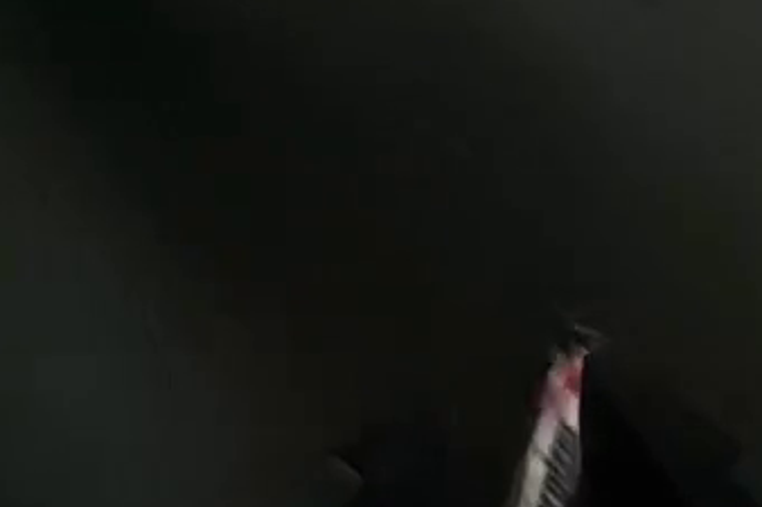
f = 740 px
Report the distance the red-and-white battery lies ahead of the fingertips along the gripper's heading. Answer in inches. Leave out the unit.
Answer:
0.4
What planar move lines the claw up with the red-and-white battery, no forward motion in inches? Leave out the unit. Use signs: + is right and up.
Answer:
[0.3, -0.9]
